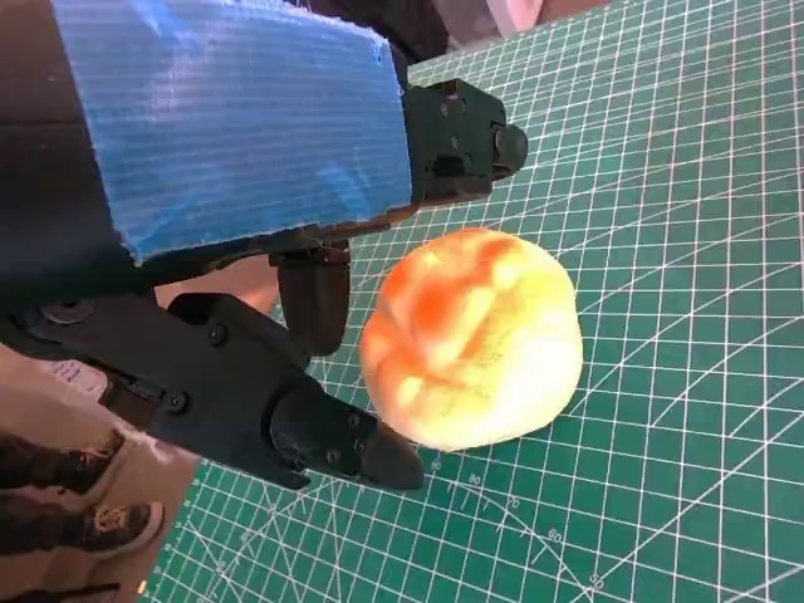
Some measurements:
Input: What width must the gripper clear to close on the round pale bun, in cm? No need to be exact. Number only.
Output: 7
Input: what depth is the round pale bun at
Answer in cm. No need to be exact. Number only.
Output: 15
